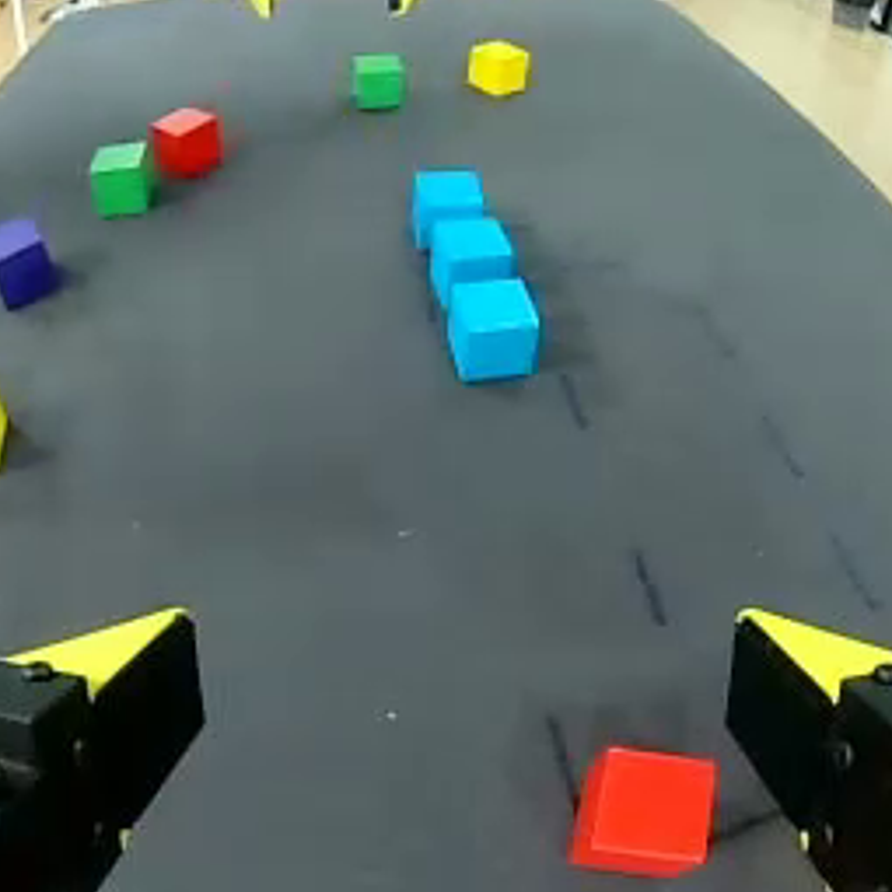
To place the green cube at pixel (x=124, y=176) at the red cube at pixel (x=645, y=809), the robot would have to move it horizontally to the right in the image.
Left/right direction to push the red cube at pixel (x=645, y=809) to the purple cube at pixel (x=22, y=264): left.
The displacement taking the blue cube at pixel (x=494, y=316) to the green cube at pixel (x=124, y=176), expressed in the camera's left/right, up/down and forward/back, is 201 mm left, 83 mm up and 66 mm forward.
